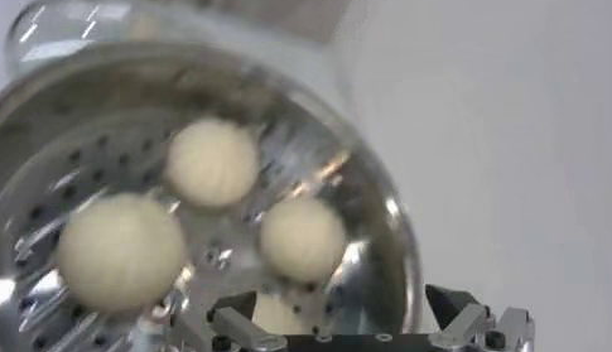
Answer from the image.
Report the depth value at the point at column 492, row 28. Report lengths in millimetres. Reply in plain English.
I'd estimate 557 mm.
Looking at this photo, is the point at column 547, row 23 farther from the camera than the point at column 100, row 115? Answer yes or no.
yes
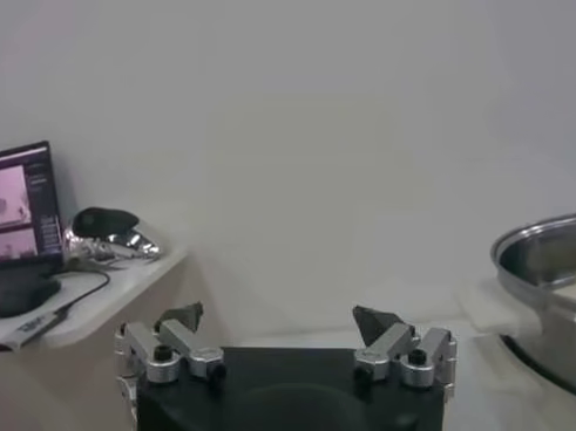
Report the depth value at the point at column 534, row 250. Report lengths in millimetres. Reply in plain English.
I'd estimate 433 mm.
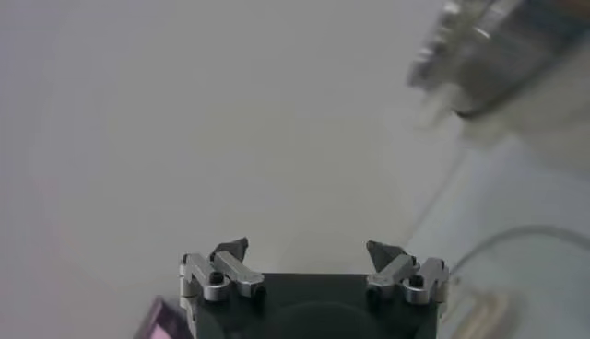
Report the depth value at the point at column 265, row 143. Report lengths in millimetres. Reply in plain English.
I'd estimate 724 mm.
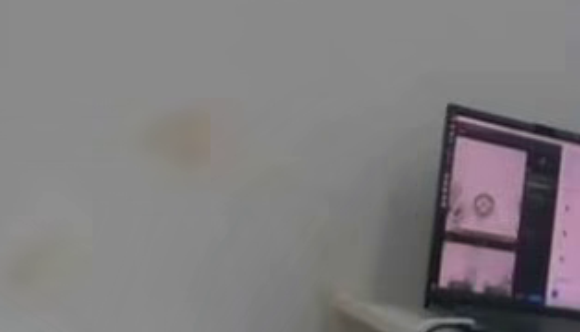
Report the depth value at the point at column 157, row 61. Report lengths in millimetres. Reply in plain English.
I'd estimate 725 mm.
